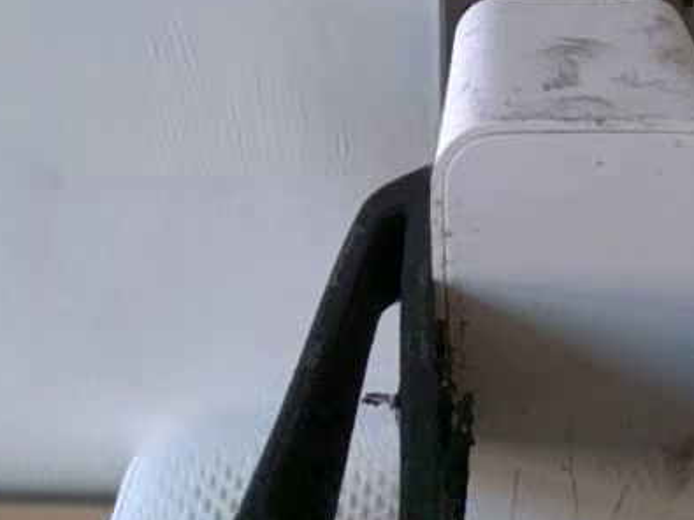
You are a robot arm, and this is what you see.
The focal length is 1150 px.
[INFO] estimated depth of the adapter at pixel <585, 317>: 4.3in
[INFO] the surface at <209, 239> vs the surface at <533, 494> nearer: The surface at <533, 494>
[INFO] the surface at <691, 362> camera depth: 4.4in
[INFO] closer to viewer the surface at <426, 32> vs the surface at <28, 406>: The surface at <426, 32>
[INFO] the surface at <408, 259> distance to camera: 4.5in
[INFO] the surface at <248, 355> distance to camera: 11.3in
